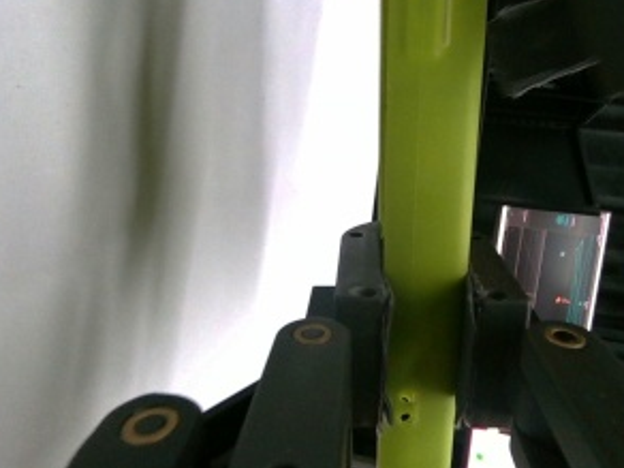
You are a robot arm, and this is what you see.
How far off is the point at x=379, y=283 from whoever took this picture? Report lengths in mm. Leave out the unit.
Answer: 79
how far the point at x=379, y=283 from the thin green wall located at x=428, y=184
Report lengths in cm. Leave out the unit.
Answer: 1.9
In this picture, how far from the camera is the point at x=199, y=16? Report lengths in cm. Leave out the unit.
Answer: 13.8
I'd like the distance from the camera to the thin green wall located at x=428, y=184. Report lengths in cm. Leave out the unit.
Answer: 7.6
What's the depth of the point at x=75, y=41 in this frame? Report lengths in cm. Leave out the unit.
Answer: 10.3
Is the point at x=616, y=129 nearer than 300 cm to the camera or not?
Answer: yes
